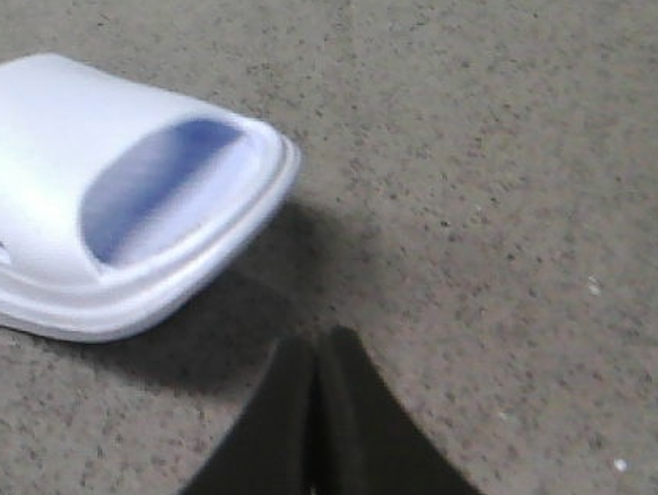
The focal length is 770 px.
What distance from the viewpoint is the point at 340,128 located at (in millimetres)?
372

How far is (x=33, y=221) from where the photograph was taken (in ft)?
0.723

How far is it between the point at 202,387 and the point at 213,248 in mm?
88

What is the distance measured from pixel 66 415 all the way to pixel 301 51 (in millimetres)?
232

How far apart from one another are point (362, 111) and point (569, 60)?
0.108 meters

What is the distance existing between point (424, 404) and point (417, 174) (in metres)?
0.114

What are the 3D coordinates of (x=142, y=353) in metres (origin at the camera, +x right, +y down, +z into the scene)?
(-0.071, 0.040, 0.296)

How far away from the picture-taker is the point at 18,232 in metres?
0.222

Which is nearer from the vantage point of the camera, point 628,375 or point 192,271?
point 192,271

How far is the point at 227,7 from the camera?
0.465m

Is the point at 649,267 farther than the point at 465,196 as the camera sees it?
No

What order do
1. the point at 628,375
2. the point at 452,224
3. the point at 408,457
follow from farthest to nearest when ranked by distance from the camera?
the point at 452,224 → the point at 628,375 → the point at 408,457

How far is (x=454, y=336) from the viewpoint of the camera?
0.283 metres

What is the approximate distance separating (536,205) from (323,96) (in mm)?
127

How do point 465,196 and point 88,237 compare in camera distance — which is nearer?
point 88,237

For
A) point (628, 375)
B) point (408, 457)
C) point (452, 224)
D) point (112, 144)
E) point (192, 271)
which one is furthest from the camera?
point (452, 224)

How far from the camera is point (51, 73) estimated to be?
265 millimetres

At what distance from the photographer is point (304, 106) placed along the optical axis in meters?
0.387

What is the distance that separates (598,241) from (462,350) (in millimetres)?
74

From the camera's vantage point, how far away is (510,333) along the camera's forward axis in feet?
0.922

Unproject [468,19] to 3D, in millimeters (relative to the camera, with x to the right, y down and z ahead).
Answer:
(78, -127, 422)

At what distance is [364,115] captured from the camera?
376mm

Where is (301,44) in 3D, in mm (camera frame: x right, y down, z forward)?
(-15, -114, 426)
